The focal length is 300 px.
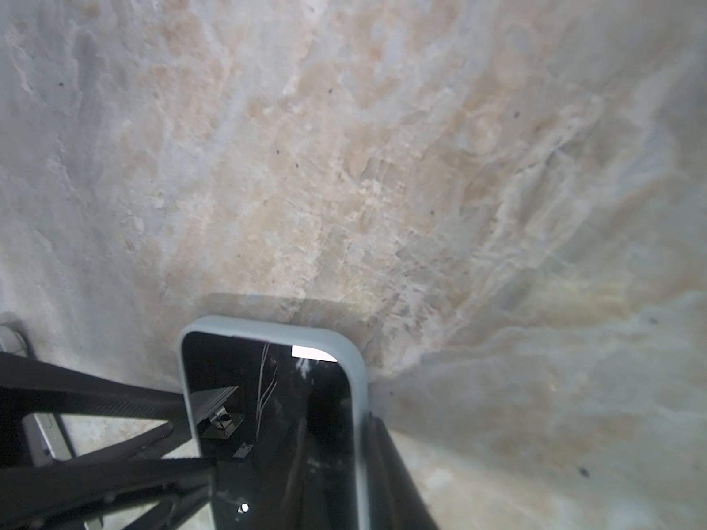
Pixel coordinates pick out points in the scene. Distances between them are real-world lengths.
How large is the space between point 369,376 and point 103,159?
5.27 inches

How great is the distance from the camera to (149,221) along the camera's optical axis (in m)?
0.117

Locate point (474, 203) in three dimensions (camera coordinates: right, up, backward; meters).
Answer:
(0.031, 0.015, -0.079)

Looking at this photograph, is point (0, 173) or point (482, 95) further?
point (0, 173)

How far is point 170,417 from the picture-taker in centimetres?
12.0

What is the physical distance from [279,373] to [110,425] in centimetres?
14.2

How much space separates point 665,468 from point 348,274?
0.302ft

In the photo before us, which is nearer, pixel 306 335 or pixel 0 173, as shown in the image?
pixel 306 335

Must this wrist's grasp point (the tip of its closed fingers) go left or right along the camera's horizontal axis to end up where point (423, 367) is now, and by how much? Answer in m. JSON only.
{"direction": "right", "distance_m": 0.028}

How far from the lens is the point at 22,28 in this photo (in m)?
0.116

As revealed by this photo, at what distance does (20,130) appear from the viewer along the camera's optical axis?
13.1 centimetres

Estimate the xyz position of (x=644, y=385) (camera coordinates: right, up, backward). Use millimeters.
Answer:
(70, -27, -76)

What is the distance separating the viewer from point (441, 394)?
3.66 inches

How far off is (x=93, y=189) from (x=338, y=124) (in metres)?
0.116

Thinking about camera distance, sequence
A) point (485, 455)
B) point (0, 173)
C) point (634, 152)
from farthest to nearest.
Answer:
point (0, 173) → point (485, 455) → point (634, 152)

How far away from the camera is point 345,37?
0.079 meters

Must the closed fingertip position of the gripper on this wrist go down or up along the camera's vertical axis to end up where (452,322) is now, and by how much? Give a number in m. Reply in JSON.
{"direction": "up", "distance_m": 0.035}

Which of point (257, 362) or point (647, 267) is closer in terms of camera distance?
point (647, 267)

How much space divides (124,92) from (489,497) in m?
0.182

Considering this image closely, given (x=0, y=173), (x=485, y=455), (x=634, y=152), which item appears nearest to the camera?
(x=634, y=152)

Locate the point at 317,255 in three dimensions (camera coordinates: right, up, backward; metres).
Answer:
(-0.012, 0.003, -0.096)

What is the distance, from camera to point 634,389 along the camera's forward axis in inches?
3.02

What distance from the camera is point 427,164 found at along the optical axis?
3.14 inches

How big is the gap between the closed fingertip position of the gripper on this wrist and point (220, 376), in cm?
4.5

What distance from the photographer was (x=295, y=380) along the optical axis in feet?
0.311

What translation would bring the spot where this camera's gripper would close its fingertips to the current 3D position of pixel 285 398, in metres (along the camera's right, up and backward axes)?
(-0.016, 0.009, -0.004)

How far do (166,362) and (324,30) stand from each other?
0.139 m
